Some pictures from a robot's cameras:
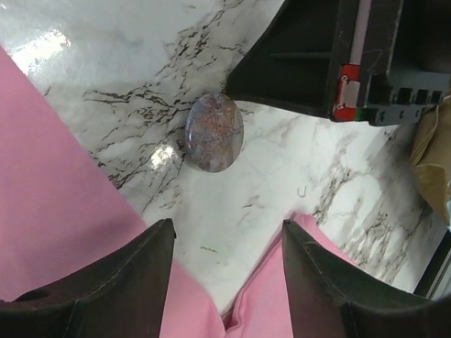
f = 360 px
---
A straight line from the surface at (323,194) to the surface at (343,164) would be 34mm long.
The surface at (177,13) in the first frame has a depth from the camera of 184mm.
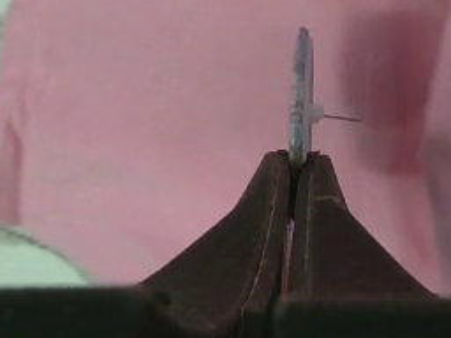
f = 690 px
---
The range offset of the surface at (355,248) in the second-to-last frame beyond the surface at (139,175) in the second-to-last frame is 130mm.
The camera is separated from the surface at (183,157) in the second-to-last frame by 193mm.
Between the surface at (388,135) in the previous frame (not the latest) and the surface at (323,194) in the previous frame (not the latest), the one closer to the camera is the surface at (323,194) in the previous frame (not the latest).
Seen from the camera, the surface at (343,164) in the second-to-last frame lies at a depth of 286mm.
